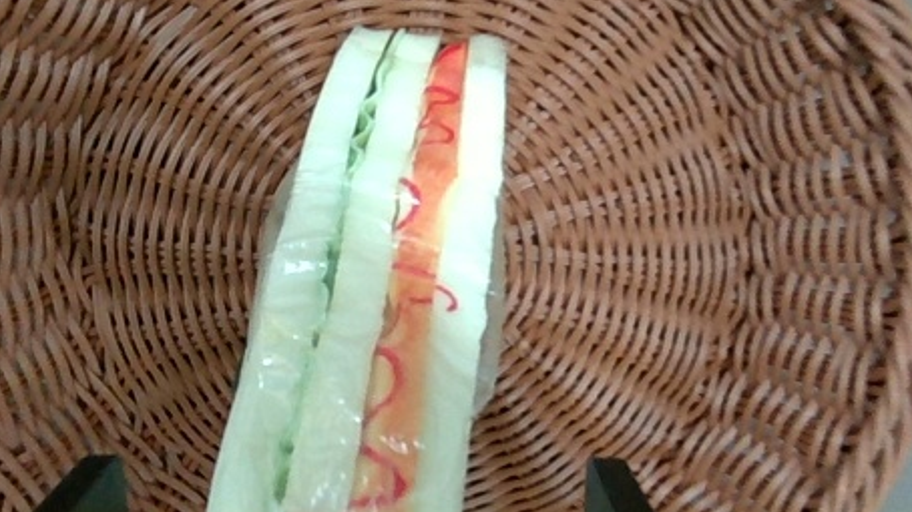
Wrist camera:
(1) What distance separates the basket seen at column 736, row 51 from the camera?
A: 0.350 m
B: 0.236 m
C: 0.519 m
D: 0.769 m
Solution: B
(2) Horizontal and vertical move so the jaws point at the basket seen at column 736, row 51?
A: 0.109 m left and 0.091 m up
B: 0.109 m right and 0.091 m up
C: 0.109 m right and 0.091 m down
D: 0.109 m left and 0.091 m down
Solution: B
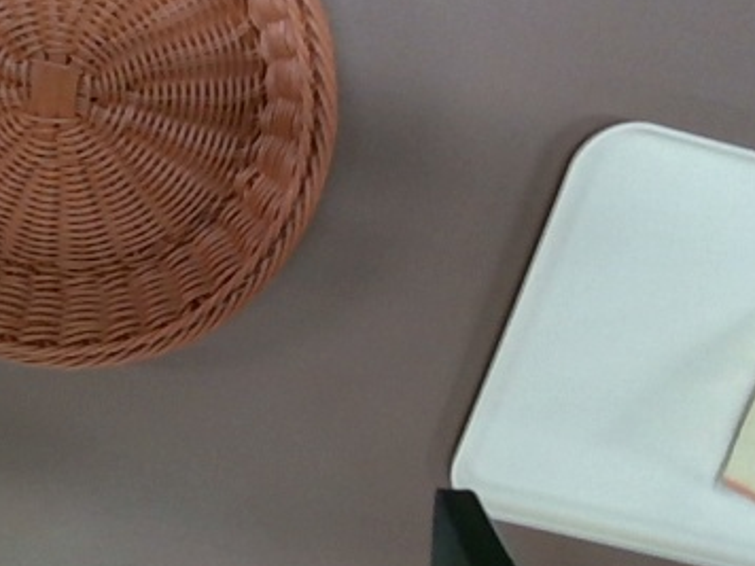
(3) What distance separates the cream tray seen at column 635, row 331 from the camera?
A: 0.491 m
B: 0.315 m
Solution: A
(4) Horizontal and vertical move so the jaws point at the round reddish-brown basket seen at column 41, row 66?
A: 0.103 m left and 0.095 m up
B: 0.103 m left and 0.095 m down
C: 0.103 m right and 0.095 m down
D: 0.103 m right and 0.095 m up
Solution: A
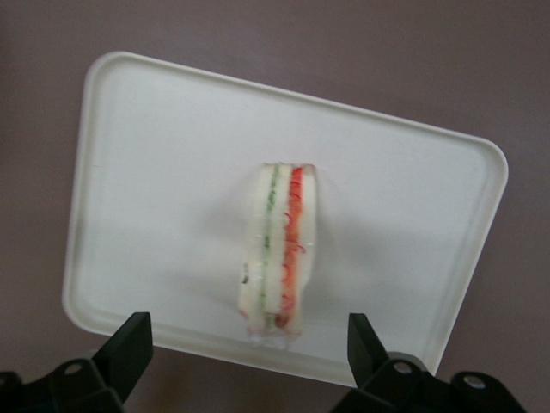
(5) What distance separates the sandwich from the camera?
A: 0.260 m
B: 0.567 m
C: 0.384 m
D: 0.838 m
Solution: A
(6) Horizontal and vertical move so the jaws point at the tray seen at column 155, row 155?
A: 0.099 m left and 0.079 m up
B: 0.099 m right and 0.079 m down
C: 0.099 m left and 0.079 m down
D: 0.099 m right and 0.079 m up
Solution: A
